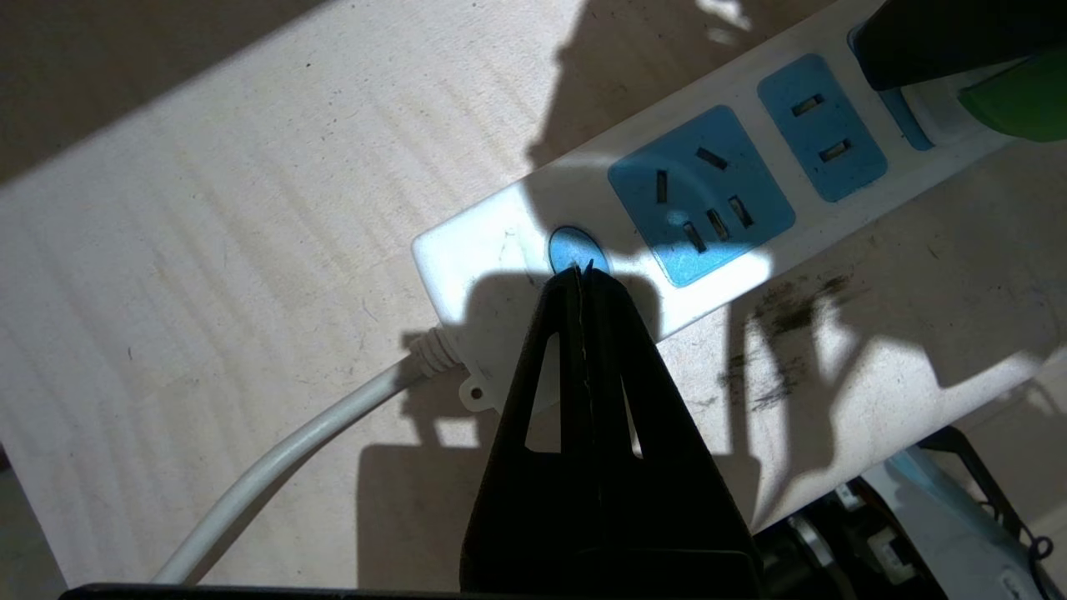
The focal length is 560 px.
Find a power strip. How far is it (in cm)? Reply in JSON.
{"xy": [738, 176], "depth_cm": 15.2}
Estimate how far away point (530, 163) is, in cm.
18.8
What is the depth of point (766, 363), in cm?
18.5
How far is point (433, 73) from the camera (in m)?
0.193
